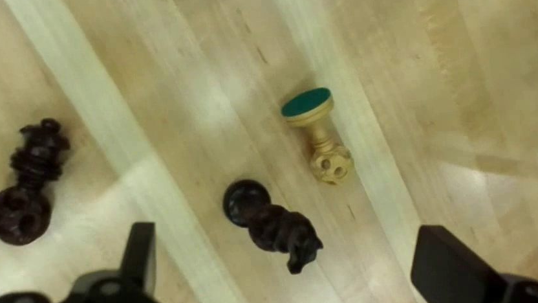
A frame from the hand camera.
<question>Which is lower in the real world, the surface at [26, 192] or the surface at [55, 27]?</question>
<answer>the surface at [55, 27]</answer>
